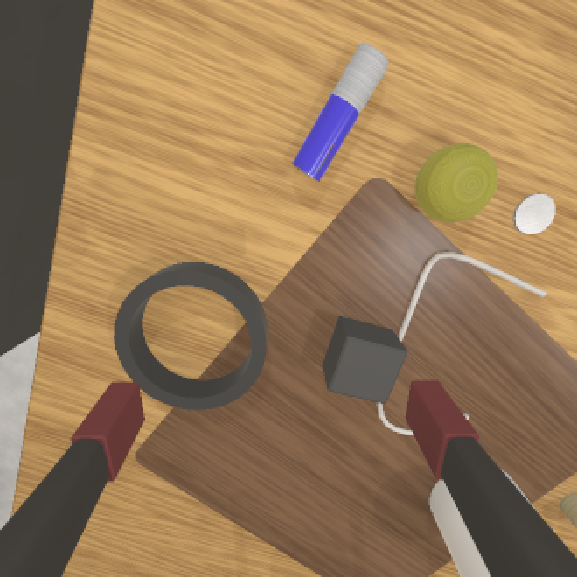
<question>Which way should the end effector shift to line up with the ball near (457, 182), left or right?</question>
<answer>Right.</answer>
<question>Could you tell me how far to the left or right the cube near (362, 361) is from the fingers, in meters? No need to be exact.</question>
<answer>0.05 m to the right.</answer>
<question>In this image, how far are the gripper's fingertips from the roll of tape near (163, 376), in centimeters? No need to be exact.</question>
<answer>16 cm.</answer>
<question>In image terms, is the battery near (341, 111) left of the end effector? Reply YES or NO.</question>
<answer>NO.</answer>
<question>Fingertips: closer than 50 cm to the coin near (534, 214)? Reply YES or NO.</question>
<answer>YES.</answer>
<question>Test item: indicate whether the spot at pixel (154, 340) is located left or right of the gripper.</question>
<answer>Left.</answer>
